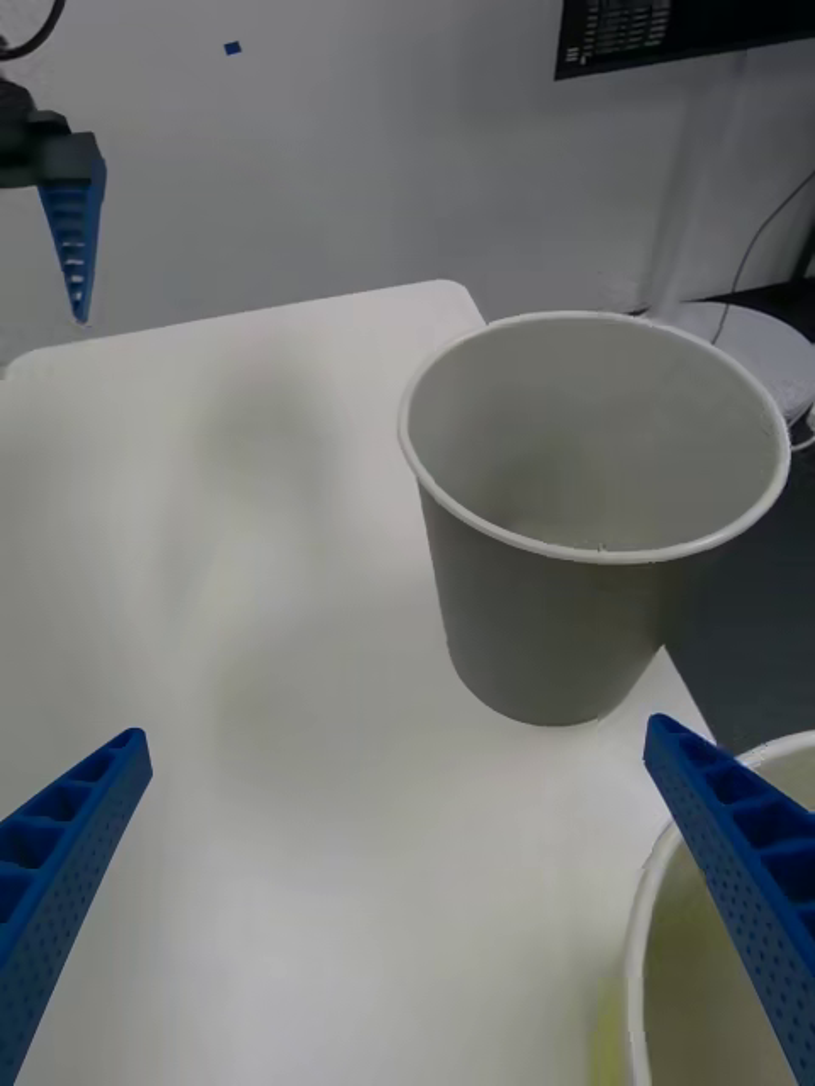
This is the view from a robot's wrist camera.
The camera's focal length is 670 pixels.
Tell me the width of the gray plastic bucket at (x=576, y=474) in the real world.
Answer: 0.192 meters.
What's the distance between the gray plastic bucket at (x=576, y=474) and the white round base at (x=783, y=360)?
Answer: 1.715 meters.
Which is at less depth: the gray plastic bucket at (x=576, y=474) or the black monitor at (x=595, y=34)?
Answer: The gray plastic bucket.
